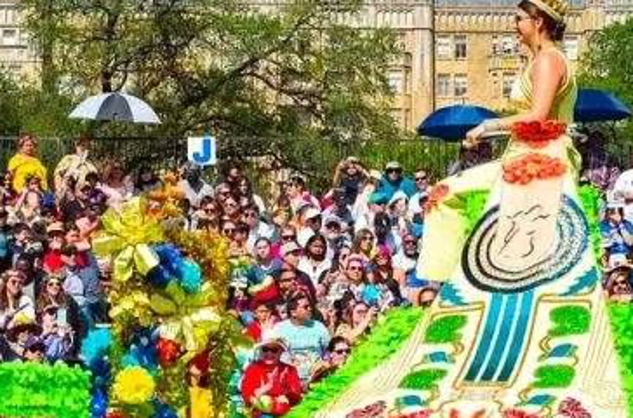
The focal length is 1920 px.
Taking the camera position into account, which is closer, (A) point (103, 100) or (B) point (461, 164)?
(B) point (461, 164)

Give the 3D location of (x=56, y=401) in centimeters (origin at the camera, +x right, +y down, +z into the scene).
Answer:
(-120, 88, 883)

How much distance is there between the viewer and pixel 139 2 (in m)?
43.3

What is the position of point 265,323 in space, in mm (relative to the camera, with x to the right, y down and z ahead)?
(-396, 880, 14862)

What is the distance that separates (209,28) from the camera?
1674 inches

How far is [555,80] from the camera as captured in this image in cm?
1046

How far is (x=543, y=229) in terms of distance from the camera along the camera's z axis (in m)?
10.4

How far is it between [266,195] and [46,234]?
9990 mm

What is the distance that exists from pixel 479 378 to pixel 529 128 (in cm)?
155

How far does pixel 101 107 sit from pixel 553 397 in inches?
652

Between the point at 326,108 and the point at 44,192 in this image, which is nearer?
the point at 44,192

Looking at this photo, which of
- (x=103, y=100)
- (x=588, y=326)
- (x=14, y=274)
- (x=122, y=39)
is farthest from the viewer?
(x=122, y=39)

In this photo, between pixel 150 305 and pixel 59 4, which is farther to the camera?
pixel 59 4

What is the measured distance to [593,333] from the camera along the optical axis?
32.4ft

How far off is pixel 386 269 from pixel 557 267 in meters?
7.71

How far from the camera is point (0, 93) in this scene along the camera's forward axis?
48.0m

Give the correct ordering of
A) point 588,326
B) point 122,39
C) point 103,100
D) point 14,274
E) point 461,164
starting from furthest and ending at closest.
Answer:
point 122,39 → point 103,100 → point 461,164 → point 14,274 → point 588,326

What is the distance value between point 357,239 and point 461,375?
932cm

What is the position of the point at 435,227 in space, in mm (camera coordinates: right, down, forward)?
(670, 103, 10839)

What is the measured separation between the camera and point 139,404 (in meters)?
9.72

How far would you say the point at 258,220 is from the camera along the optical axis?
21.1m

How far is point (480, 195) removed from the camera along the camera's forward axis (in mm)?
10844

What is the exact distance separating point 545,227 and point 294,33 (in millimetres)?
34294
